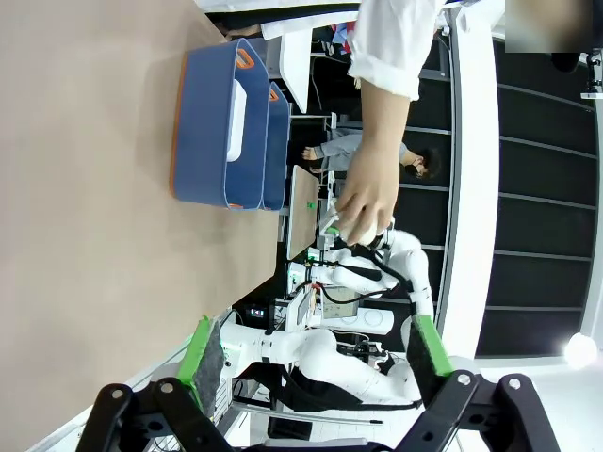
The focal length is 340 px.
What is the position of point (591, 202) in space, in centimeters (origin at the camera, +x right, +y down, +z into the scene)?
(401.8, -58.5, 361.7)

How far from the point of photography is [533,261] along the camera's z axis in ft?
12.646

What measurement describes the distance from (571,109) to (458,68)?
1.861 metres

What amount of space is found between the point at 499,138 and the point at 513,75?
1070 millimetres

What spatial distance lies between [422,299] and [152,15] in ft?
3.366

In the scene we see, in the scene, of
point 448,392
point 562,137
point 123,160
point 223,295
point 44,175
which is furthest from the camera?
point 562,137

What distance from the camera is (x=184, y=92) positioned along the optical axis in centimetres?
48.7

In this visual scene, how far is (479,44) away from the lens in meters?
3.934

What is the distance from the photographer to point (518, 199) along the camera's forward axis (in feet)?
12.778

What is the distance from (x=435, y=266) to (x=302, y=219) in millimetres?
2646

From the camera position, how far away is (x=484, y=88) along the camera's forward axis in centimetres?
395.8

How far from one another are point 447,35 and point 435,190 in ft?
8.008

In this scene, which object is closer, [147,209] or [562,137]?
[147,209]

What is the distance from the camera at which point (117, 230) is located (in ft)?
1.235

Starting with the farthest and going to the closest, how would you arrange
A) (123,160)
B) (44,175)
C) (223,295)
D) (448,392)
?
1. (223,295)
2. (123,160)
3. (44,175)
4. (448,392)

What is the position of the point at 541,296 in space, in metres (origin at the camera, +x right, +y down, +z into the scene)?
(3.158, 0.706, 3.829)

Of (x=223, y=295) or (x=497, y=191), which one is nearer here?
(x=223, y=295)

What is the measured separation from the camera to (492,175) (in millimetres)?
3980

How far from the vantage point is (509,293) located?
3939 millimetres

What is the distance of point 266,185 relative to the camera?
77.5 cm

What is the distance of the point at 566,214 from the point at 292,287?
4004 mm

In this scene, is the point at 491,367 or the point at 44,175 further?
the point at 491,367

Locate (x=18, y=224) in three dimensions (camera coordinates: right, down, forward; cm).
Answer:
(-25.7, -1.7, 22.3)
